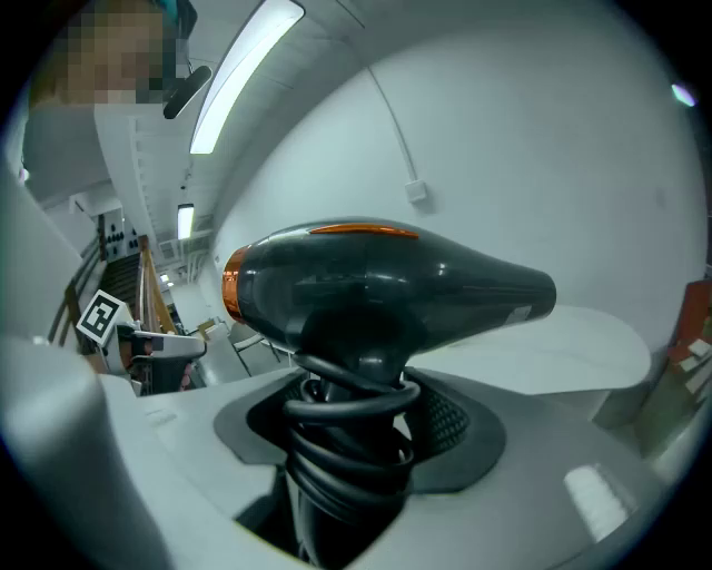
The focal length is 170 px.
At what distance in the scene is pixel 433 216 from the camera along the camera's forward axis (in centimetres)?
72.1

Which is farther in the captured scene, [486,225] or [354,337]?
[486,225]

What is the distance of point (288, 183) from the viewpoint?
45.32 inches

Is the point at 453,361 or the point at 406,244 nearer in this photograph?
the point at 406,244

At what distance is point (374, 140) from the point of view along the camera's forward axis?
2.392 feet

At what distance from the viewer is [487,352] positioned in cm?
43.0

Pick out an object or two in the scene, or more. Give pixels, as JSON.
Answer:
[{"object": "black cord", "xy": [350, 446]}]

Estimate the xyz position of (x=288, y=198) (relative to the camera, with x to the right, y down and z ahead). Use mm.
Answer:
(-531, -664, 1203)

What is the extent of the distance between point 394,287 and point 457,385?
0.192 feet

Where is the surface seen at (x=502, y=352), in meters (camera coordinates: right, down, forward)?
(0.458, 0.219, 0.404)

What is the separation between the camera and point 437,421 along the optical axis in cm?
6.3

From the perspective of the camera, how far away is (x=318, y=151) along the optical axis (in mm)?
925

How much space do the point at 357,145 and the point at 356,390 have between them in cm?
108.0

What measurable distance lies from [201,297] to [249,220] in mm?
3518

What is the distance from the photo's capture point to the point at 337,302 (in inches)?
2.91

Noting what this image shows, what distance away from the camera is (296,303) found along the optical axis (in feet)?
0.25

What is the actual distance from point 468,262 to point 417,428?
98mm

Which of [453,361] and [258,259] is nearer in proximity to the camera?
[258,259]
